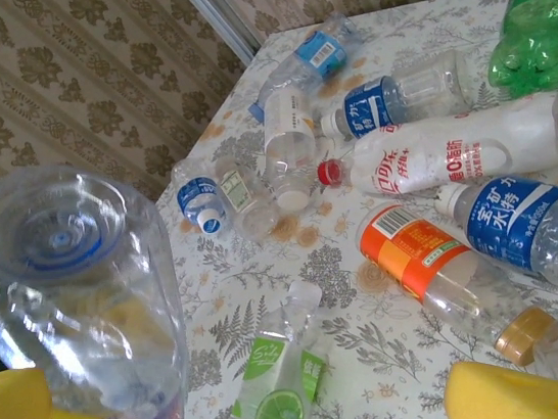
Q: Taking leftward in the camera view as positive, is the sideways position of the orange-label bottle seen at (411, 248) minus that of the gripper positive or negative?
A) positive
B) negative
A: B) negative
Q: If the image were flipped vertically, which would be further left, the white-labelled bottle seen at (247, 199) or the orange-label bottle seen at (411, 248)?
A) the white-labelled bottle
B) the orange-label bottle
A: A) the white-labelled bottle
